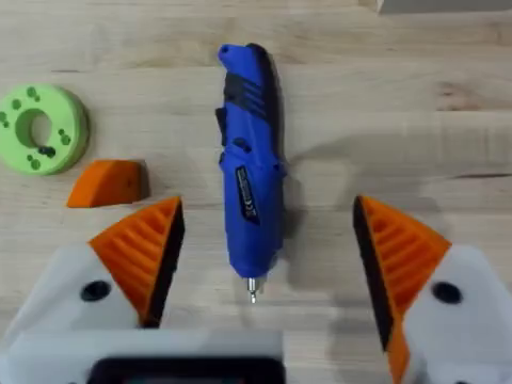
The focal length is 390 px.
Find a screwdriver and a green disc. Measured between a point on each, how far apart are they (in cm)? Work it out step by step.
Screwdriver: pixel (248, 159), depth ~ 32.7 cm
Green disc: pixel (41, 129), depth ~ 39.0 cm
Offset in the image plane ~ 21.2 cm
Depth offset = 39.0 - 32.7 = 6.3 cm
Distance = sqrt(offset in the image plane**2 + depth offset**2) = sqrt(21.2**2 + 6.3**2) = 22.1 cm
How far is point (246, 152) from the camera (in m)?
0.329
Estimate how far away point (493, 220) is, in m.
0.345
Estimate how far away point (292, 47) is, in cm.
36.3
